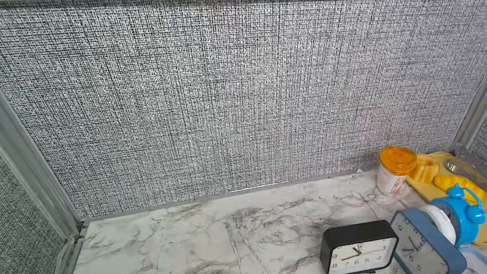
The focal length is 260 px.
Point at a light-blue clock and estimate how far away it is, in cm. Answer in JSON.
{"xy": [428, 257], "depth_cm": 49.7}
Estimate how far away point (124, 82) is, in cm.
52.7
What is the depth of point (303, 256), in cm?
58.5
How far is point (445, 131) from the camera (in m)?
0.873
